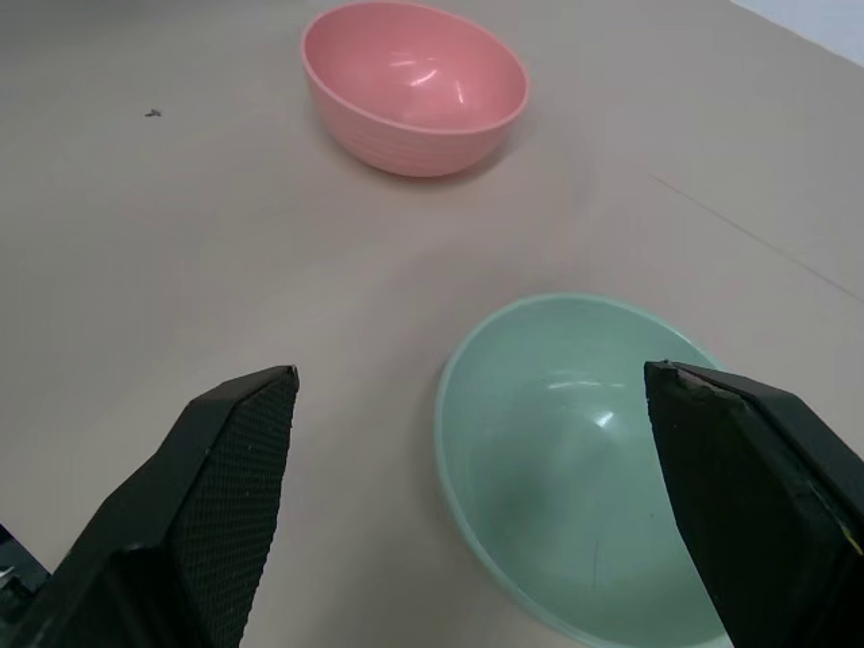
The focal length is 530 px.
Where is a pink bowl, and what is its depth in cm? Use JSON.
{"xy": [419, 91], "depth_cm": 35.5}
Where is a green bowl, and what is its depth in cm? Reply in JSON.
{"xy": [550, 465], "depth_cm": 22.3}
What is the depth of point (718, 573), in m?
0.07
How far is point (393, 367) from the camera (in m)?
0.24
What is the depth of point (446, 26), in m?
0.34
